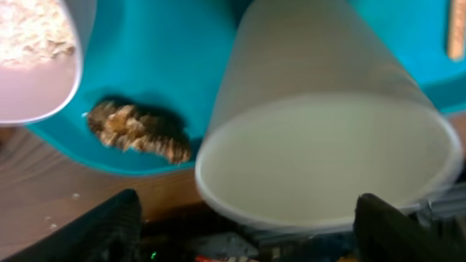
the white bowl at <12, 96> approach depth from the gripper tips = 2 in
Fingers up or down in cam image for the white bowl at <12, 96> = up
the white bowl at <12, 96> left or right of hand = left
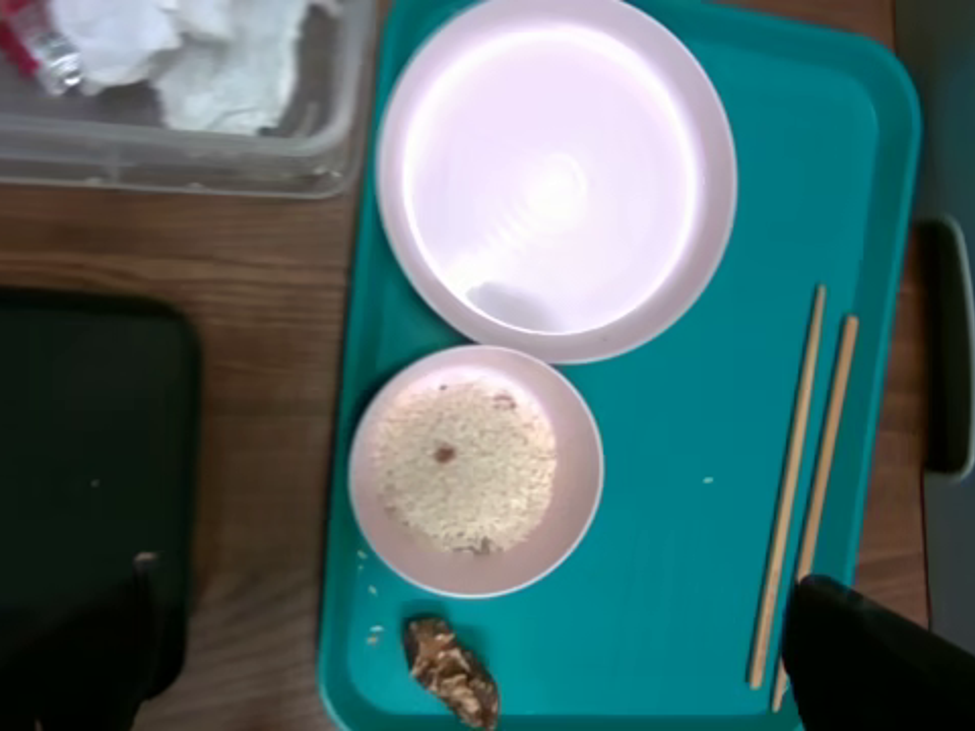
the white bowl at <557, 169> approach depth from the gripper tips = 11 in
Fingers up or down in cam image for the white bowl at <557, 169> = up
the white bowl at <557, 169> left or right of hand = right
